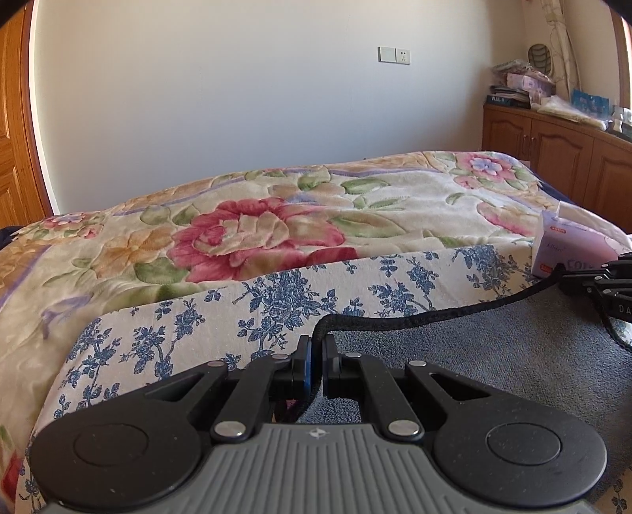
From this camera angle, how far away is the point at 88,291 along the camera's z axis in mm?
311

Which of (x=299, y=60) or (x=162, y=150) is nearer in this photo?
(x=299, y=60)

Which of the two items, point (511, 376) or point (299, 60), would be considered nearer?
point (511, 376)

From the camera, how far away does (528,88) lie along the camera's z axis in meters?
0.965

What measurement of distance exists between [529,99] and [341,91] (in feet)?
3.123

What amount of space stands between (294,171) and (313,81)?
0.828 m

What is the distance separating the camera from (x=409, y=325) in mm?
203

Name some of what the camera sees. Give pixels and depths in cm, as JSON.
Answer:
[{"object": "towel", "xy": [494, 356], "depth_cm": 17.2}, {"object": "blue-flowered cloth", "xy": [277, 301], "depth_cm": 25.5}, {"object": "flowered bedspread", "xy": [257, 229], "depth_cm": 42.5}]

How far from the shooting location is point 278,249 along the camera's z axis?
1.193 feet

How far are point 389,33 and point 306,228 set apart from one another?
1.289 meters

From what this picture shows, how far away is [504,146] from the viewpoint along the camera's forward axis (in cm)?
122.9

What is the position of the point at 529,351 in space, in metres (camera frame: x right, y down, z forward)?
(0.153, 0.056, 0.169)

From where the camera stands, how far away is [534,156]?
3.403 feet

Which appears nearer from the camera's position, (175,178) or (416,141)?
(175,178)

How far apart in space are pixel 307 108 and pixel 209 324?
1.241 m

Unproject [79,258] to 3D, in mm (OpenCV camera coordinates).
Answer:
(-408, -26, 379)

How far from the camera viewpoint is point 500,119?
1188 mm

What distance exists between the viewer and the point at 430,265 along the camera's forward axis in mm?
281
